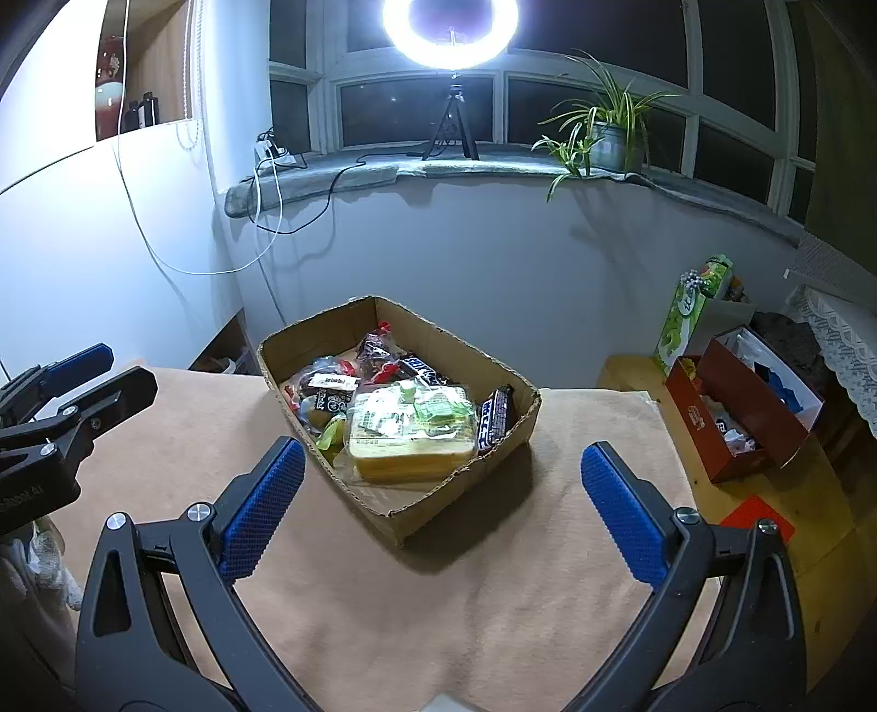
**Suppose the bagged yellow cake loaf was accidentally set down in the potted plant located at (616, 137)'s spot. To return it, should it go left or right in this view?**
left

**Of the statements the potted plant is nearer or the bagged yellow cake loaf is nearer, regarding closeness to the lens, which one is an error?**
the potted plant is nearer

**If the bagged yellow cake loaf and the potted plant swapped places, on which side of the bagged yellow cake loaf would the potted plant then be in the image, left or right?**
left

